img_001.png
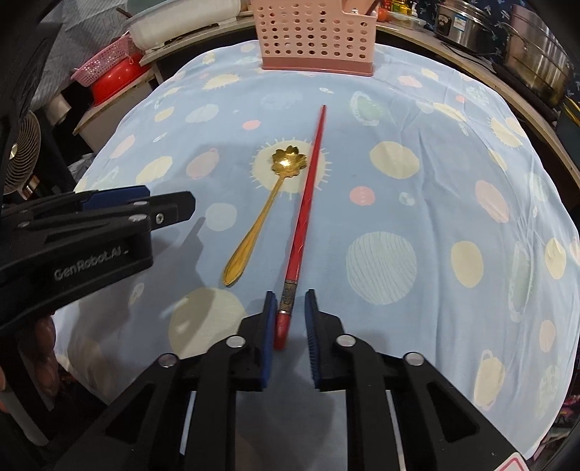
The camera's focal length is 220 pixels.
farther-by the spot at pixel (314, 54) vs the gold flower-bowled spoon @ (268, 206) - 90 millimetres
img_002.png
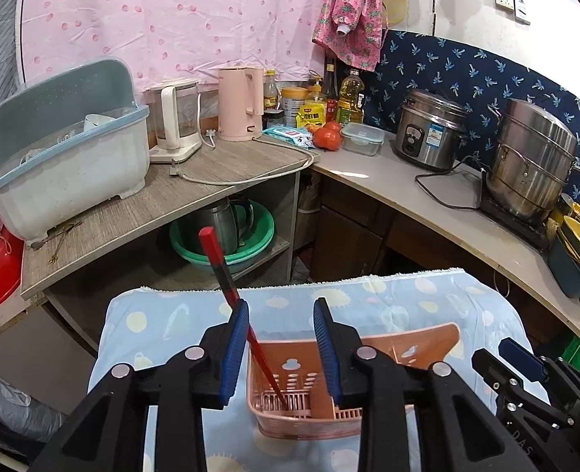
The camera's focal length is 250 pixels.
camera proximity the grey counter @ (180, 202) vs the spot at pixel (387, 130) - the grey counter @ (180, 202)
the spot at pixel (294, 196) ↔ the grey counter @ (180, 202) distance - 417 millimetres
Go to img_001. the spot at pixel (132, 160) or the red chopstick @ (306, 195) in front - the red chopstick @ (306, 195)
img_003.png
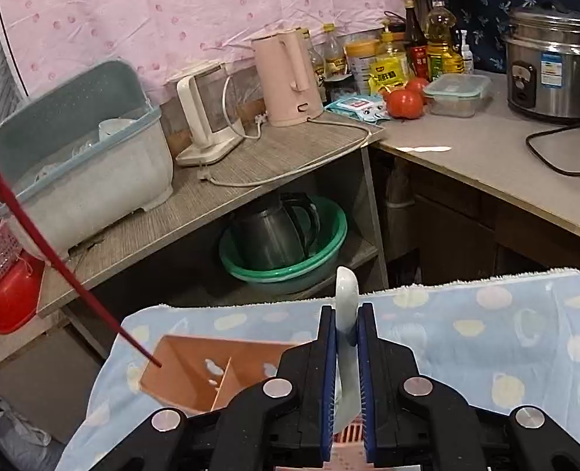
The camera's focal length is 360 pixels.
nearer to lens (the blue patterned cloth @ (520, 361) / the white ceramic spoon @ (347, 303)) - the white ceramic spoon
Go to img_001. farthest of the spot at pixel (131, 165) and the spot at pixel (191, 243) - the spot at pixel (131, 165)
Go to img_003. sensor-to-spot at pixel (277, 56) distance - 794 millimetres
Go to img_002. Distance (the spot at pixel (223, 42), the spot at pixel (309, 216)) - 739 millimetres
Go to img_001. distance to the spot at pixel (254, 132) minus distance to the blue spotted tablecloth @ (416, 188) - 47 millimetres
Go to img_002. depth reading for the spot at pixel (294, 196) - 817 millimetres
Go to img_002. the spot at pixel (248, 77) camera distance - 634 millimetres
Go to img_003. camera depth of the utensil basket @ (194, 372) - 315 millimetres
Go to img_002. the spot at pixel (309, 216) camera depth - 1003 millimetres
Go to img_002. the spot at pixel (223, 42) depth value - 656 millimetres
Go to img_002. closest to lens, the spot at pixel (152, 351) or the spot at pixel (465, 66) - the spot at pixel (152, 351)
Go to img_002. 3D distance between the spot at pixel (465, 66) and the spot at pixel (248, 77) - 853 millimetres
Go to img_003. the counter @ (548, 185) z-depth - 479 millimetres
